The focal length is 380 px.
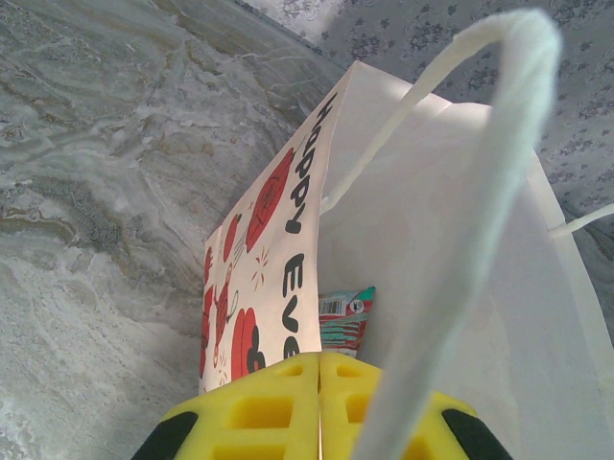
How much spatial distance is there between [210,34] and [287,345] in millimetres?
459

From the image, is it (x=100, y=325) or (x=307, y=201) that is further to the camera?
(x=100, y=325)

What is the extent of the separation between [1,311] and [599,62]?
730mm

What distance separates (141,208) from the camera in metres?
0.353

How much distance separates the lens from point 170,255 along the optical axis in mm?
352

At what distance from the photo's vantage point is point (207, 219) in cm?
38.2

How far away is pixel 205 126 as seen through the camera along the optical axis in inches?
16.38

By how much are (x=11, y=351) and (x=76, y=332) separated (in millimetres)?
41

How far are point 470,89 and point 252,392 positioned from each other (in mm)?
627

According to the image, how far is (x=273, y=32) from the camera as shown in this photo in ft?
1.703

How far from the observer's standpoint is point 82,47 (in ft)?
1.235

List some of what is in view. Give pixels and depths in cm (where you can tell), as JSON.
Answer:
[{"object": "printed wall", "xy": [278, 259], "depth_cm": 14.5}, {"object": "teal packet", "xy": [345, 322]}]

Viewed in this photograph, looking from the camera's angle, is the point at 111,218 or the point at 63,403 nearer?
the point at 63,403

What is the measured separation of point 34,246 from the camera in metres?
0.301

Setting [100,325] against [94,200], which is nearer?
[100,325]

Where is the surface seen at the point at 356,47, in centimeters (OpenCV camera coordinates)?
(6.6, -27.1, 55.4)

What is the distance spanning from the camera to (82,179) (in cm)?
33.6

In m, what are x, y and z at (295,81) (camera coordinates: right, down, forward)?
(-0.021, -0.201, 0.506)
